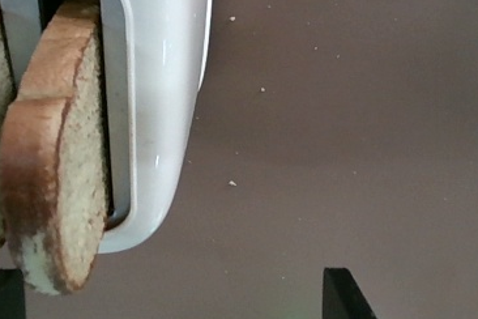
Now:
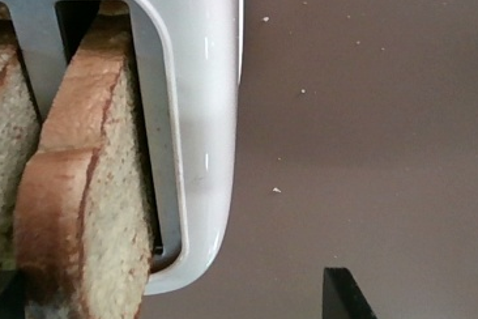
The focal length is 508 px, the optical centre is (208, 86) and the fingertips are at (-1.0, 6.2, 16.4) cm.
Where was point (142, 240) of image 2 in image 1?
[100, 198]
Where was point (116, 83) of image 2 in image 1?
[87, 46]
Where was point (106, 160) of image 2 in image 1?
[76, 110]
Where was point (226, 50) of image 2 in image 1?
[184, 30]
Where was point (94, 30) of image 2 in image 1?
[69, 2]
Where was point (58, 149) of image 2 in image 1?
[34, 97]
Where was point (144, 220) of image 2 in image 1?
[102, 180]
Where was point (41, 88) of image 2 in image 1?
[16, 47]
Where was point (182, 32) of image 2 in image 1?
[143, 6]
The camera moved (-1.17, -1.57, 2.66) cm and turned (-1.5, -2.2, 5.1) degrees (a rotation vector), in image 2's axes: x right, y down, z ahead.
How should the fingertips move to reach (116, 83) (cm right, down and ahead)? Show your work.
Same point in image 1: (87, 46)
Lens distortion: small
Corrected for the turn = (87, 46) rotated by (1.5, 2.2, -5.1) degrees = (104, 43)
Disparity in y = 43 - 83 = -40 px
Pixels from centre = 43 - 86 = -43 px
Depth = (focal length * move down - pixels from centre * move ahead) / disparity = (508 * (-1.57) - (-43) * 2.66) / (-40) = (-797.56 - (-114.38)) / (-40) = -683.18 / (-40) = 17.1 cm
Right of the camera = (x - centre x) * depth / focal length = (116 - 208) * 17.1 / 508 = -3.1 cm
Down from the camera = (y - centre y) * depth / focal length = (83 - 86) * 17.1 / 508 = -0.1 cm
Offset = (right, down, depth) - fingertips = (-3.1, -0.1, 17.1) - (-1.0, 6.2, 16.4) = (-2.1, -6.3, 0.7) cm
Between the fingers? no
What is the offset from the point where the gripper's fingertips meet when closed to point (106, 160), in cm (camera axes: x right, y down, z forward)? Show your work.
Same point in image 1: (76, 110)
Lens distortion: small
Corrected for the turn = (76, 110) rotated by (1.5, 2.2, -5.1) degrees = (99, 107)
Disparity in y = 107 - 160 = -53 px
Pixels from centre = 107 - 86 = 21 px
Depth = (focal length * move down - pixels from centre * move ahead) / disparity = (508 * (-1.57) - 21 * 2.66) / (-53) = (-797.56 - 55.86) / (-53) = -853.42 / (-53) = 16.1 cm
Right of the camera = (x - centre x) * depth / focal length = (106 - 208) * 16.1 / 508 = -3.2 cm
Down from the camera = (y - centre y) * depth / focal length = (160 - 86) * 16.1 / 508 = 2.3 cm
Offset = (right, down, depth) - fingertips = (-3.2, 2.3, 16.1) - (-1.0, 6.2, 16.4) = (-2.2, -3.9, -0.3) cm
Between the fingers? no
